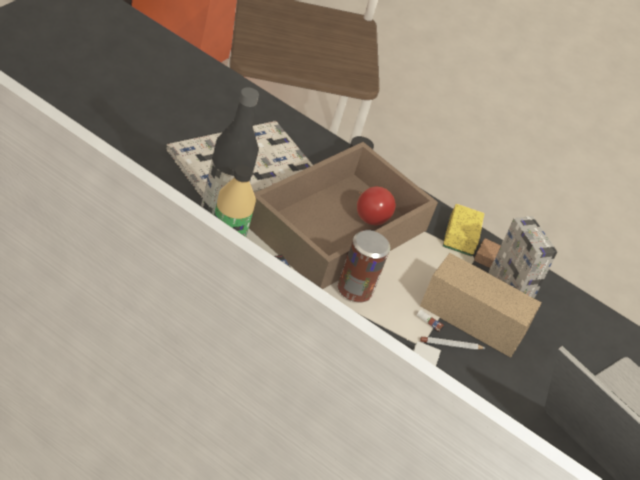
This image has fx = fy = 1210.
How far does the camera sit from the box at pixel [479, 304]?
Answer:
around 210 cm
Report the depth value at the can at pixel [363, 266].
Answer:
around 208 cm
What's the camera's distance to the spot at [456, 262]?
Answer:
around 216 cm
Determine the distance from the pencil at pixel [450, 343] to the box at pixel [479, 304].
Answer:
around 8 cm
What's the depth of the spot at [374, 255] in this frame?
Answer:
around 206 cm
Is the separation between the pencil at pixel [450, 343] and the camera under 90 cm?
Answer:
no
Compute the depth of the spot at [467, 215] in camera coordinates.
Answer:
around 233 cm
